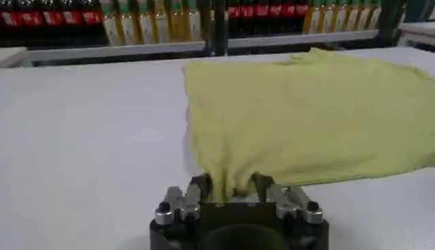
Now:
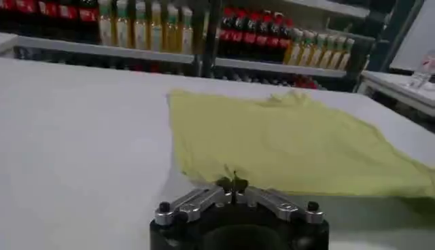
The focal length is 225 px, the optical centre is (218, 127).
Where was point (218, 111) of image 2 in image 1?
[236, 86]
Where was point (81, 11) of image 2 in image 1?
[85, 14]
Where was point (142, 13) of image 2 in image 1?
[144, 5]
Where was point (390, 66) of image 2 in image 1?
[431, 16]
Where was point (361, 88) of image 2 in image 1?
[400, 44]
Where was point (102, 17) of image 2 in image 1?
[106, 16]
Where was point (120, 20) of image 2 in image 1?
[124, 16]
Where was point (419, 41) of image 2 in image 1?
out of view
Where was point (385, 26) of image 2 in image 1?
out of view
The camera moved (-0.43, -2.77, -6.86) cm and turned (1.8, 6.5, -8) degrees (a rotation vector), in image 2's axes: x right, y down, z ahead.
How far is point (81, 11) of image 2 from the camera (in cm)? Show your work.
In image 1: (85, 14)
Lens distortion: small
Without the rotation = (85, 14) rotated by (-1.8, -6.5, 8) degrees = (69, -5)
Shift in y = -5 - 11 = -16 px
Pixels from centre = -5 - 127 = -132 px
Depth = (focal length * move down - pixels from centre * move ahead) / shift = (225 * (-2.77) - (-132) * (-6.86)) / (-16) = (-623.25 - 905.52) / (-16) = -1528.77 / (-16) = 95.5 cm
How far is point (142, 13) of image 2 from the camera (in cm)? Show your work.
In image 1: (144, 5)
Lens distortion: small
Without the rotation = (144, 5) rotated by (-1.8, -6.5, 8) degrees = (134, -2)
Shift in y = -2 - 13 = -15 px
Pixels from centre = -2 - 127 = -129 px
Depth = (focal length * move down - pixels from centre * move ahead) / shift = (225 * (-2.77) - (-129) * (-6.86)) / (-15) = (-623.25 - 884.94) / (-15) = -1508.19 / (-15) = 100.5 cm
